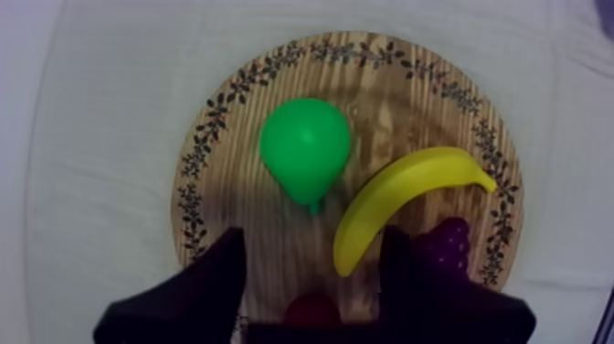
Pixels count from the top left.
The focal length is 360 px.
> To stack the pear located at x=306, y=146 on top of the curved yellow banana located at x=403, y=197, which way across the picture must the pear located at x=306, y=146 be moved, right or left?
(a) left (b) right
b
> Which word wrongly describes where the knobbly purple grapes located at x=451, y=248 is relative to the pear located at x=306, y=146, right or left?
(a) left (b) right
a
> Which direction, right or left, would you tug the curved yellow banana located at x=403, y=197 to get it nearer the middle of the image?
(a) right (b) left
b
